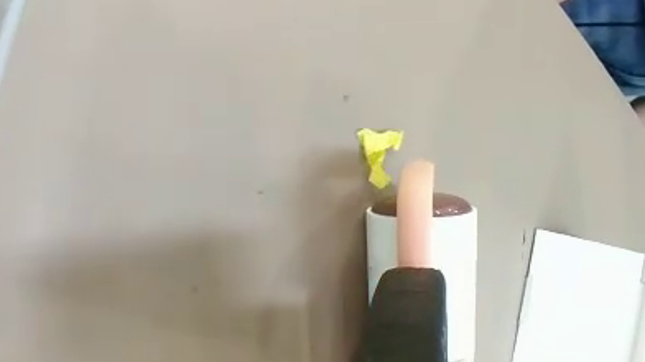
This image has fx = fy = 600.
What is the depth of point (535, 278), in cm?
39.4
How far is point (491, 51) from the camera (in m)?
0.32
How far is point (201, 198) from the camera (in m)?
0.19
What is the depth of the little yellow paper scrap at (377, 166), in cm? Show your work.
Real size: about 2.4 cm
Edge pixels: (376, 186), (380, 132)
Size in the image = sqrt((380 - 376)^2 + (186 - 132)^2) = 54 px
Depth = focal length * real size / size in the image = 600 * 2.4 / 54 = 26.7 cm
